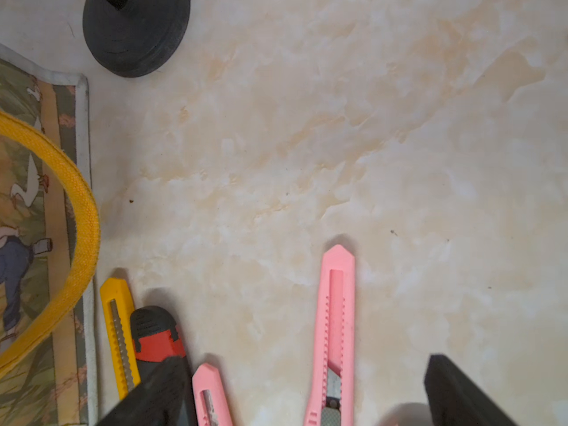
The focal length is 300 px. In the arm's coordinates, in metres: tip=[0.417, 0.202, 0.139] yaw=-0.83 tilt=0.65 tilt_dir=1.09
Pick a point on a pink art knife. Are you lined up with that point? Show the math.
Pink art knife: at (333, 321)
Where the gripper would land, going straight down: (348, 312)
Offset right in the picture: about -0.012 m
Offset up in the picture: about -0.007 m
Picture right, in the arm's axes = (cos(yaw), sin(yaw)) = (cos(-0.83), sin(-0.83)) = (0.675, -0.738)
Picture up, in the arm's axes = (-sin(yaw), cos(yaw)) = (0.738, 0.675)
Move = offset right * picture right + offset up * picture up = -0.012 * (0.675, -0.738) + (-0.007) * (0.738, 0.675) = (-0.013, 0.004) m
Target = tip + move = (0.417, 0.202) + (-0.013, 0.004) = (0.404, 0.206) m
Distance to move = sqrt((-0.013)^2 + 0.004^2) = 0.014 m
Lined up (within 0.02 m)? 0.014 < 0.02, so yes
